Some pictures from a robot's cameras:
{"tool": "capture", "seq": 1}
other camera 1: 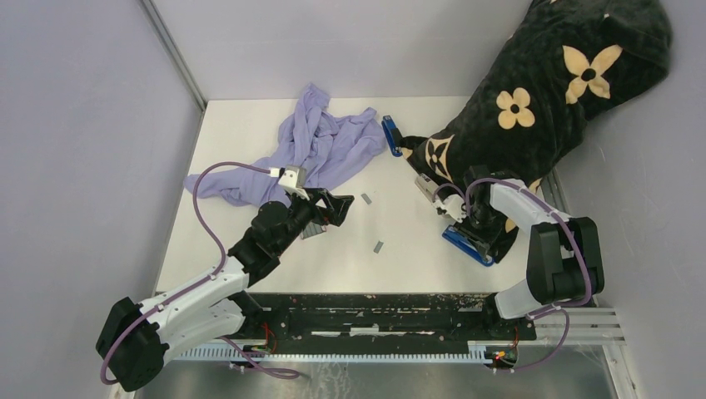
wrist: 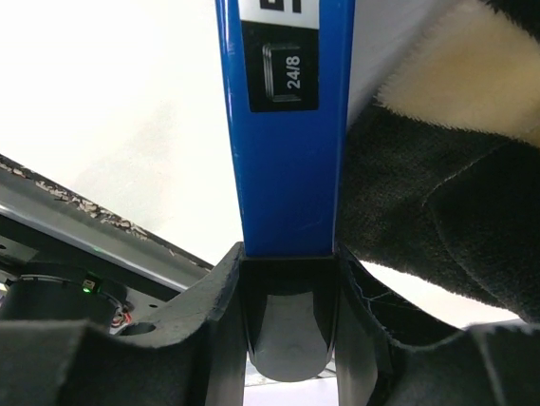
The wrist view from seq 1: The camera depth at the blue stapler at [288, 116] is ninety-one millimetres.
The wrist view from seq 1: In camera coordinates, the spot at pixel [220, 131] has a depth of one hundred fifty-eight millimetres.
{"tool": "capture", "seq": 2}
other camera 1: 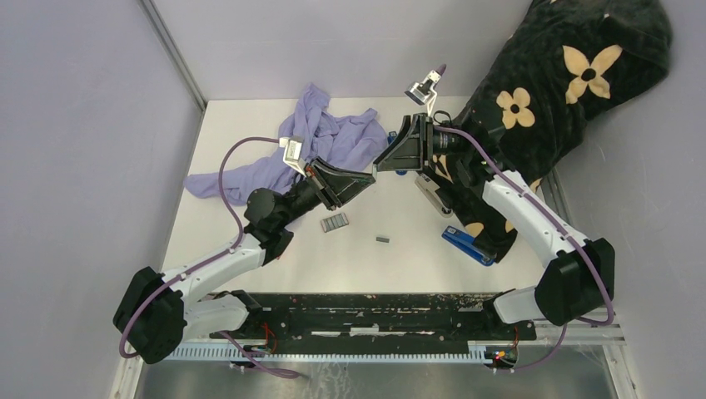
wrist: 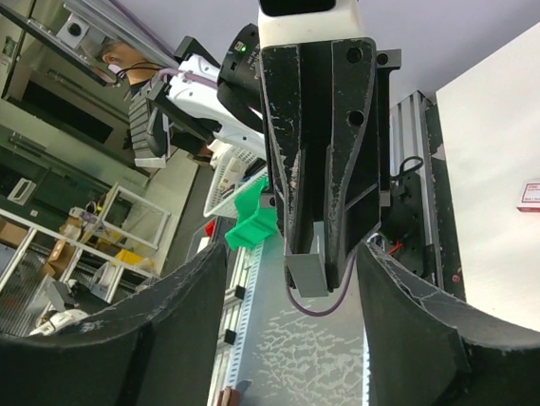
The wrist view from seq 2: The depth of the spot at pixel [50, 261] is three thousand four hundred fifty-three millimetres.
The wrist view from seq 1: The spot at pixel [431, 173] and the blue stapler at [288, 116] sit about eighty-one millimetres from each other.
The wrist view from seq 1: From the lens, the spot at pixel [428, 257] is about one hundred seventy-four millimetres away.
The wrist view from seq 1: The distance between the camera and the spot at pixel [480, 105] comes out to one hundred eighteen millimetres.
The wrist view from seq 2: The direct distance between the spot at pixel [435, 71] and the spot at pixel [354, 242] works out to six hundred eighty-three millimetres.
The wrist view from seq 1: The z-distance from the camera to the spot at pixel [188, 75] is one hundred thirty-seven millimetres.
